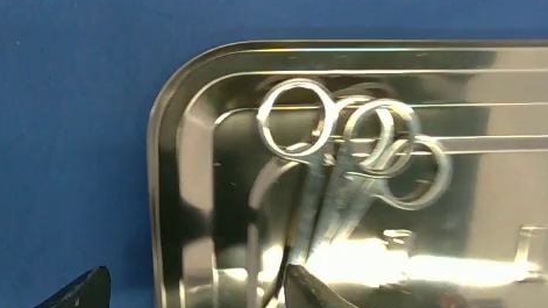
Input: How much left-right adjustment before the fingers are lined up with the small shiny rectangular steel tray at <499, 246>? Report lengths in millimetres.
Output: Right 122 millimetres
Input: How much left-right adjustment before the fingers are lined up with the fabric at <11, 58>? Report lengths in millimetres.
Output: Left 64 millimetres
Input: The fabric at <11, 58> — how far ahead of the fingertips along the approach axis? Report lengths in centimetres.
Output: 5.7 centimetres
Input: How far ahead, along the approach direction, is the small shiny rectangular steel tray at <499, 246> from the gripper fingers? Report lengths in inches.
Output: 1.0 inches
